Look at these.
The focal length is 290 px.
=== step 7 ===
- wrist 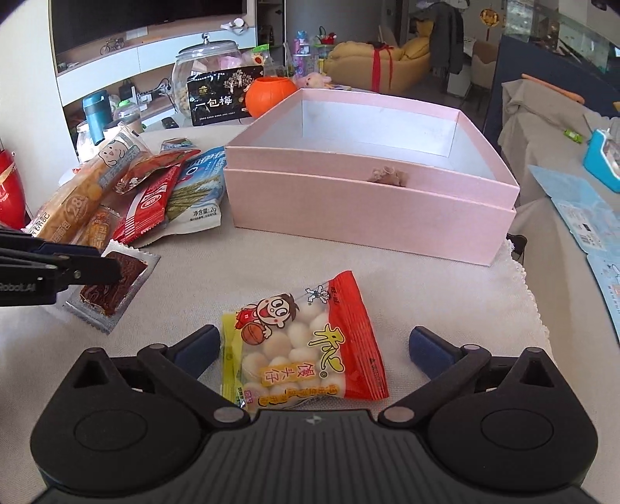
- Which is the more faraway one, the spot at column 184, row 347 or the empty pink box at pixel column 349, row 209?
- the empty pink box at pixel column 349, row 209
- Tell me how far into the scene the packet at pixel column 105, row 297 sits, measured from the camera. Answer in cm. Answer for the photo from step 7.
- 16.2 centimeters
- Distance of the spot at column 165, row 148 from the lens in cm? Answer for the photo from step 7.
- 29.8 centimeters
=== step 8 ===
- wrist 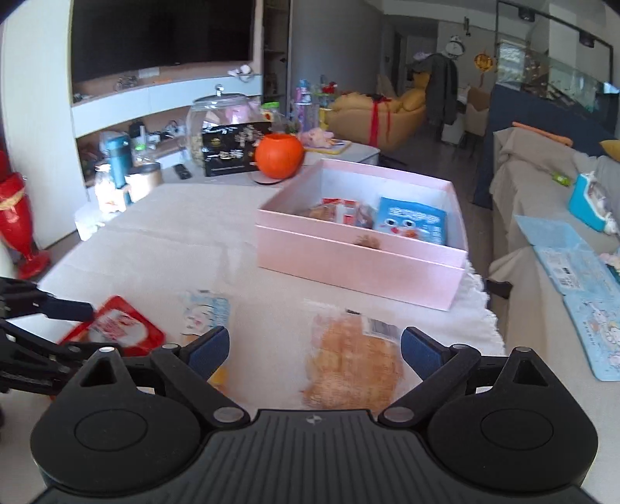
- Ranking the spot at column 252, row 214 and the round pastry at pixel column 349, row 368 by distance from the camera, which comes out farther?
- the spot at column 252, row 214
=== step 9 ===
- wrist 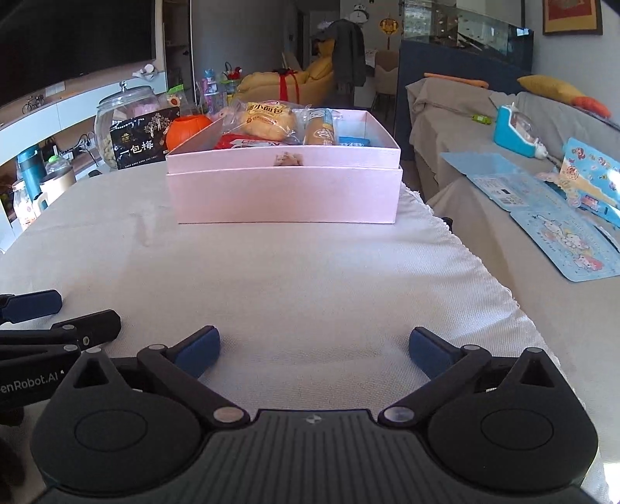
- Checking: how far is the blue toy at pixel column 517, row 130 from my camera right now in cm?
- 75.9 centimeters
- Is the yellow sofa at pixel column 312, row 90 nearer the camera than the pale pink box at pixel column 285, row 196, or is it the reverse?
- the pale pink box
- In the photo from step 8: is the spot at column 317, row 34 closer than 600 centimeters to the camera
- yes
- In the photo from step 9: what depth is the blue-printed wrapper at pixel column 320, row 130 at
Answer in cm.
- 27.5 centimeters
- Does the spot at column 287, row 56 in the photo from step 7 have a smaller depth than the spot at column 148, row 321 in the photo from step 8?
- no
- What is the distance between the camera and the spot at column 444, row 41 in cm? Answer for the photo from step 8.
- 377.0 centimeters
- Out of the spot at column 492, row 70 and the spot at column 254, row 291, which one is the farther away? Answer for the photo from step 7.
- the spot at column 492, row 70
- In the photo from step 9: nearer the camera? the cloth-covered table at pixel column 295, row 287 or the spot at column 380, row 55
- the cloth-covered table at pixel column 295, row 287
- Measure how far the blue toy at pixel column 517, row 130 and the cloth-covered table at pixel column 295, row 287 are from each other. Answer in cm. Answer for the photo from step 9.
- 105.0 centimeters
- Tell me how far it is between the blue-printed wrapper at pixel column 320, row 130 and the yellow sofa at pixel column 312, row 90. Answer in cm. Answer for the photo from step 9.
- 177.1 centimeters
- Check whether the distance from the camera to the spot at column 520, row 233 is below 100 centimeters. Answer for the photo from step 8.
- yes
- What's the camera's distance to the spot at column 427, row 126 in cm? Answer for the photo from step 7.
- 30.0 centimeters
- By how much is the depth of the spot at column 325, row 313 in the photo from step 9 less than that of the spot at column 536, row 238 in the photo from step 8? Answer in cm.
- 42.4 centimeters
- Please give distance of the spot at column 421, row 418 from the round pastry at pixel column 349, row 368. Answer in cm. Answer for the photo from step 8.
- 11.7 centimeters
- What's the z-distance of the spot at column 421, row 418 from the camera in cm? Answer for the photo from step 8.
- 5.3 centimeters
